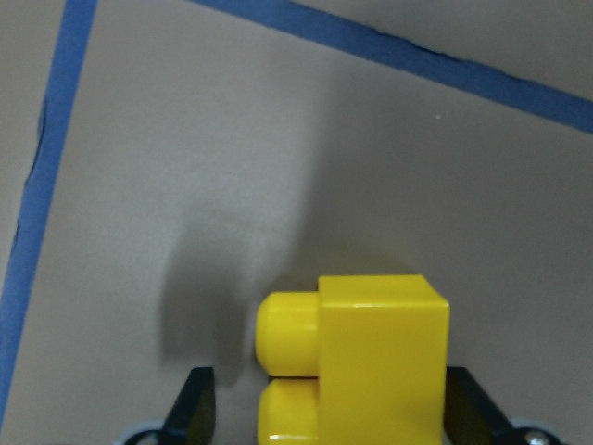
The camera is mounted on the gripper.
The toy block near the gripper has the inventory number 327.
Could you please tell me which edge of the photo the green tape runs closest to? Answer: The tape is blue, not green.
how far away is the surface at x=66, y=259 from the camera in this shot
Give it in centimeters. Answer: 16.5
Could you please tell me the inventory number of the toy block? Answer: The toy block's inventory number is 327.
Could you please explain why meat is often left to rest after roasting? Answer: Resting lets the juices settle back through the meat, so less is lost when it is carved.
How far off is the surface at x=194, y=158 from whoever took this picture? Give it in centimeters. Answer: 15.7
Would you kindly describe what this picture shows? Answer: A yellow toy block with rounded studs sits between dark gripper fingers above a grey surface marked with strips of blue tape.
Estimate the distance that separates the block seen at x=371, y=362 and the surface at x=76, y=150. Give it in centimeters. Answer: 12.6
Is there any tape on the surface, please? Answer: Yes, there is.
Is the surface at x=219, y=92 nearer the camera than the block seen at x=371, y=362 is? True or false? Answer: False
